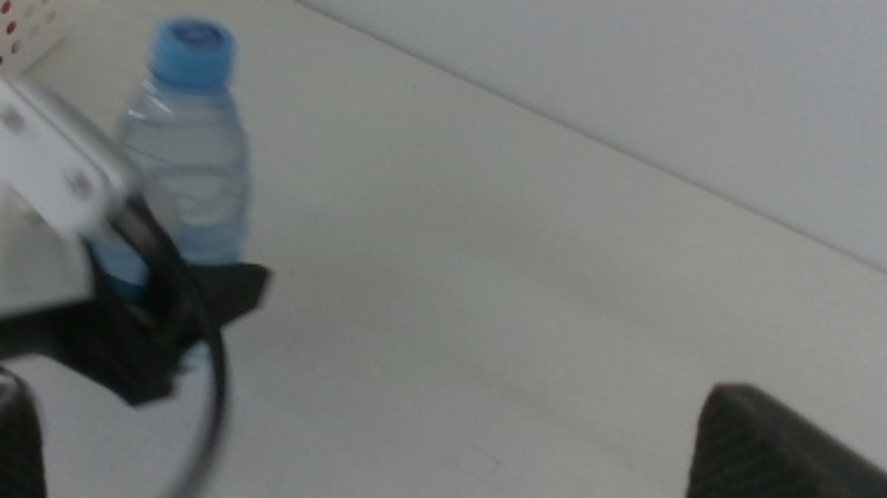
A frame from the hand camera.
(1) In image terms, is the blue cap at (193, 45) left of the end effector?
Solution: yep
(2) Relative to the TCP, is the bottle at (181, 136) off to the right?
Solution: nope
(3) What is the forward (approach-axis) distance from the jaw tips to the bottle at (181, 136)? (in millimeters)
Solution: 285 millimeters
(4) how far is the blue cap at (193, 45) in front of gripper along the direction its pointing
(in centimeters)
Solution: 27.1 centimeters
